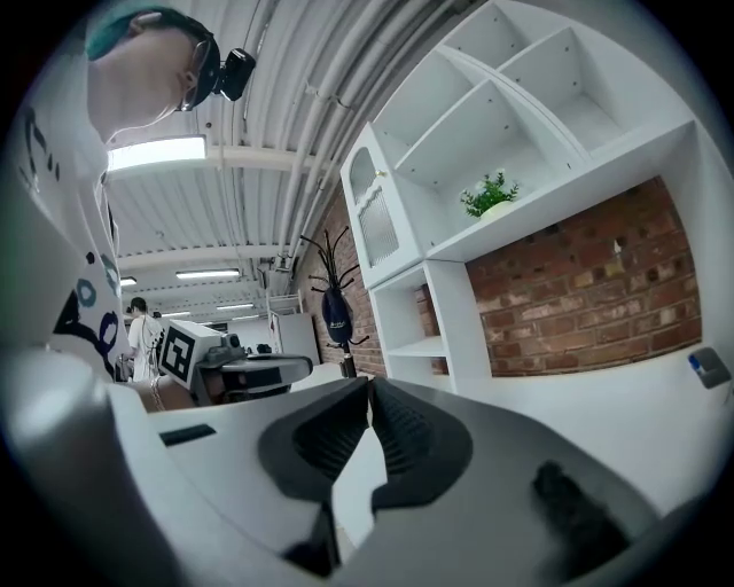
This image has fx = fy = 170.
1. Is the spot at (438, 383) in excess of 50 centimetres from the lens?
yes
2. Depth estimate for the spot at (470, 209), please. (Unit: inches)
Roughly 17.5 inches from the viewpoint.
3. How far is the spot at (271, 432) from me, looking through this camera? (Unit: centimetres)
The depth is 4.3 centimetres.
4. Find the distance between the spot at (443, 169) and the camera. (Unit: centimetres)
Looks like 50.4 centimetres.
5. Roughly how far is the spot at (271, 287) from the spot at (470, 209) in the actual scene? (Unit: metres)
About 4.755 metres, straight-line.
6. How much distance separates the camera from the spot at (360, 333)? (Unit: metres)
The camera is 1.424 metres from the spot at (360, 333).
